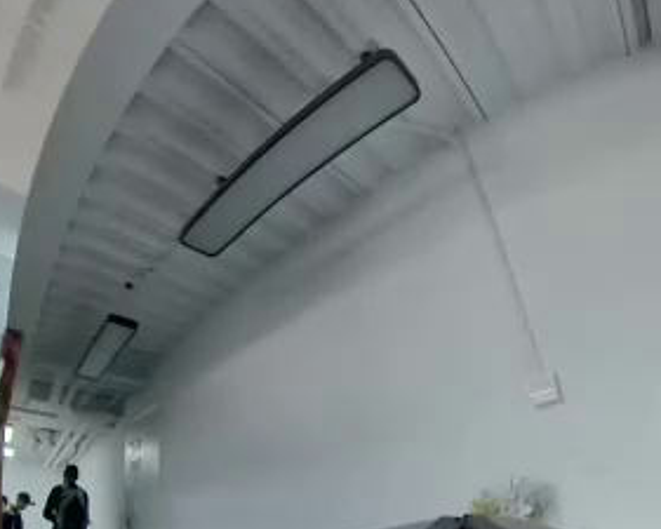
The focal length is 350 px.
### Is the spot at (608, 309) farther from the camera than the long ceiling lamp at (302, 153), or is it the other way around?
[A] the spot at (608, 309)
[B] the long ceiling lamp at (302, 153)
B

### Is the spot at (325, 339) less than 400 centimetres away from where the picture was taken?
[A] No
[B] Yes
B

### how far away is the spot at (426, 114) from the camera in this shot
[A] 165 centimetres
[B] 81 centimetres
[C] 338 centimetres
A

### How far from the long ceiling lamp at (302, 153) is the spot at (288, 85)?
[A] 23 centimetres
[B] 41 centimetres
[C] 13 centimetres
B

